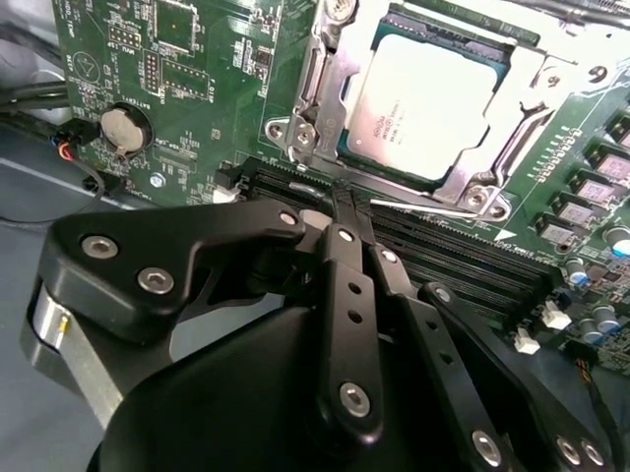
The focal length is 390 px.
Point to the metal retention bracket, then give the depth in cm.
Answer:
[315,88], 13.7 cm

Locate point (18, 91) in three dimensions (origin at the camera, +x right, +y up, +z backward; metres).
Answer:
(-0.142, 0.069, -0.186)

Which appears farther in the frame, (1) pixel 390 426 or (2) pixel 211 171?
(2) pixel 211 171

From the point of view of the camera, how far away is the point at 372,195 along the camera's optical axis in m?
0.165

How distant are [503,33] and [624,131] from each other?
50mm

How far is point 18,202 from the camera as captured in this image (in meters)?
0.181

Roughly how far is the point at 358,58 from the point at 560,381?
0.171m

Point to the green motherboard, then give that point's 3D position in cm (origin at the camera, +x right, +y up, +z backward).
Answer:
[197, 88], at (-4.6, 5.8, -15.5)

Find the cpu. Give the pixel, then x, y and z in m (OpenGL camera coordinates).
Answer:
(428, 103), at (0.038, 0.043, -0.129)

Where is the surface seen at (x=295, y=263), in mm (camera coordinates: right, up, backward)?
(-5, -8, -111)

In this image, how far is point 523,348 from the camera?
173mm

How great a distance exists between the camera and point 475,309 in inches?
7.31

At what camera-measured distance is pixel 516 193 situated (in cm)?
14.9

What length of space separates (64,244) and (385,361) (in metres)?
0.067

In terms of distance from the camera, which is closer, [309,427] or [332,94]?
[309,427]

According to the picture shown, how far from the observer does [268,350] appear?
74 millimetres

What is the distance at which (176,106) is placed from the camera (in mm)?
162

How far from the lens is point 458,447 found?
0.063 meters

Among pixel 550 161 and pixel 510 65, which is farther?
pixel 550 161
